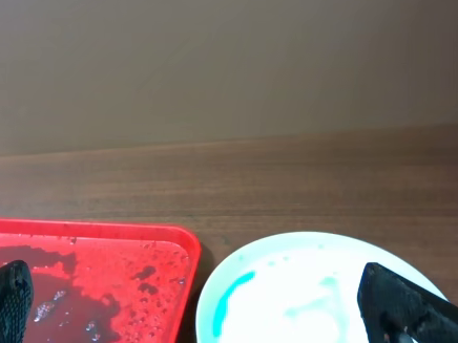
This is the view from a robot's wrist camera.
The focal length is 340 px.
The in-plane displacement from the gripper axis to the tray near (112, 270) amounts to 8.8 centimetres left and 19.0 centimetres down.
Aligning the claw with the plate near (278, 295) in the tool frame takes 7.3 centimetres right and 16.8 centimetres down.
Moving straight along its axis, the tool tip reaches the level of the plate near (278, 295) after 14.9 centimetres.
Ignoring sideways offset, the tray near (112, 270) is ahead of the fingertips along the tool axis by 20.2 centimetres.
